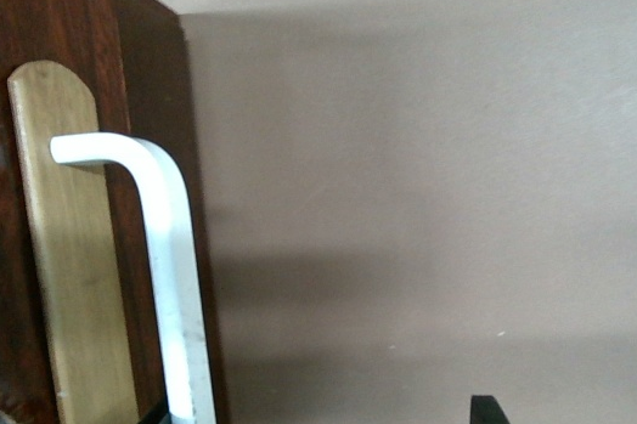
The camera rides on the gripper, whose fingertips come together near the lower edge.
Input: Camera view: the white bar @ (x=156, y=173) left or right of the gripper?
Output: left
